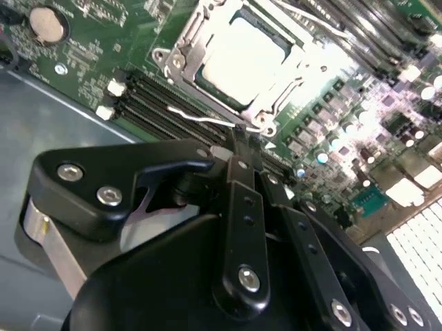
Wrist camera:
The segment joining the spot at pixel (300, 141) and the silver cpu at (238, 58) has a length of 79mm.
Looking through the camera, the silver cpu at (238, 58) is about 172mm away.
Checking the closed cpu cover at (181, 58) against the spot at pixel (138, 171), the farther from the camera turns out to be the closed cpu cover at (181, 58).
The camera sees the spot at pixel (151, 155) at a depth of 97mm.
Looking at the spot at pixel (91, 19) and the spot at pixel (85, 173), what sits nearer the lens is the spot at pixel (85, 173).
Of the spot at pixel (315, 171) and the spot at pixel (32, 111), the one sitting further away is the spot at pixel (315, 171).
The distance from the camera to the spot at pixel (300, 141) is 208mm.
